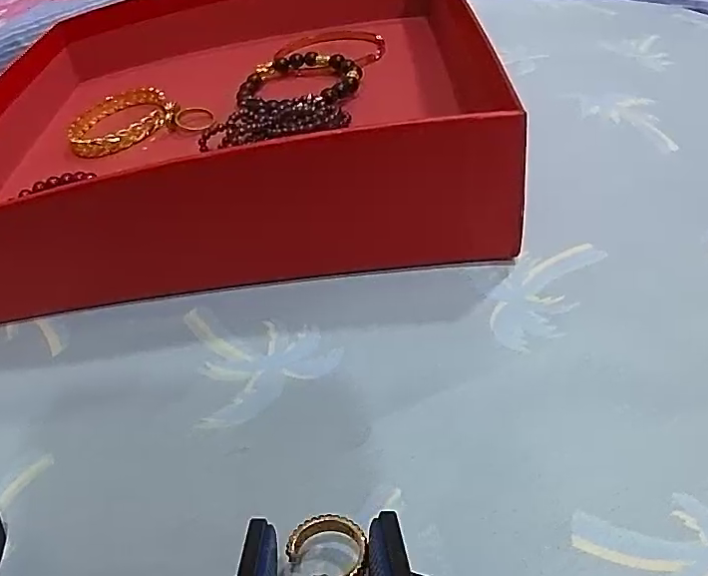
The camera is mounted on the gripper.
From the lens, the matching earring at [329, 557] is about 12.7 cm away.
Measured from the camera, the farther of pixel [267, 433] and pixel [50, 340] is pixel [50, 340].
Taking depth into account, the matching earring at [329, 557] and pixel [50, 340] are 12.6 cm apart.
The depth of pixel [590, 510] is 12.6 cm.
Of pixel [547, 169] and pixel [504, 484], the more distant from the viewpoint is pixel [547, 169].
Measured from the camera, the farther of pixel [606, 523] and pixel [171, 35] is pixel [171, 35].
